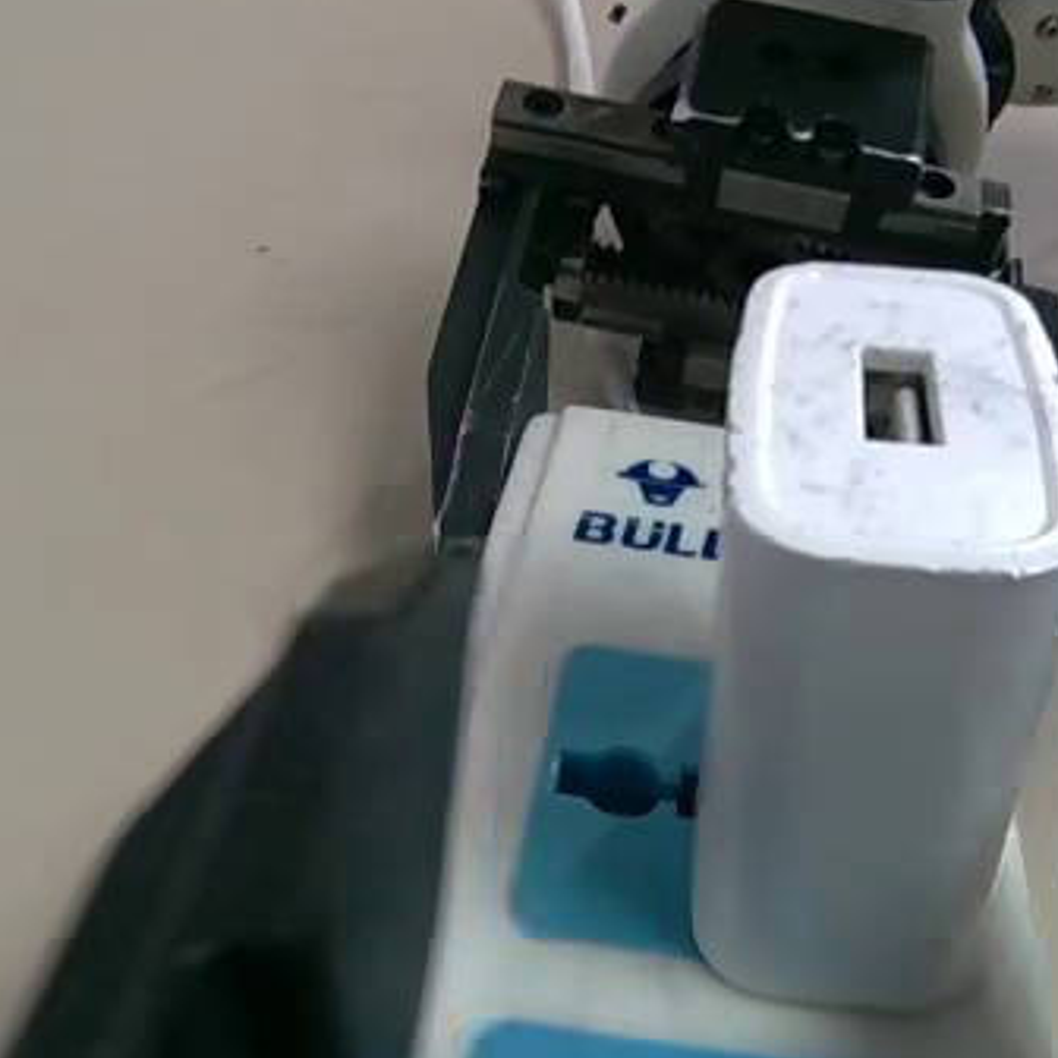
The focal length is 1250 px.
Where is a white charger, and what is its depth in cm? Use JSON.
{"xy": [905, 549], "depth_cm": 7.7}
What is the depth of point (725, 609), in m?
0.085
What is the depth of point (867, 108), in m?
0.176
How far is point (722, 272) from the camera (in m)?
0.190
